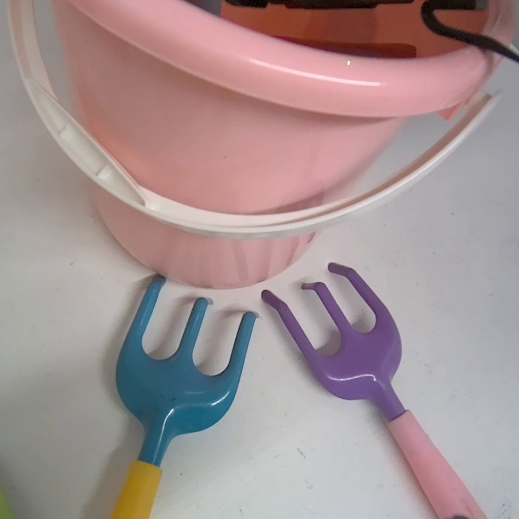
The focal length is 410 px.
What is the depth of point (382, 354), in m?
0.277
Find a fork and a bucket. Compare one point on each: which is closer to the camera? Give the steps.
Fork: at (358, 369), depth ≈ 27.0 cm
Bucket: at (228, 138), depth ≈ 15.2 cm
Comparison: 15.2 < 27.0
Closer: bucket
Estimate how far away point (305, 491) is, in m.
0.248
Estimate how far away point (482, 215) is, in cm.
39.7
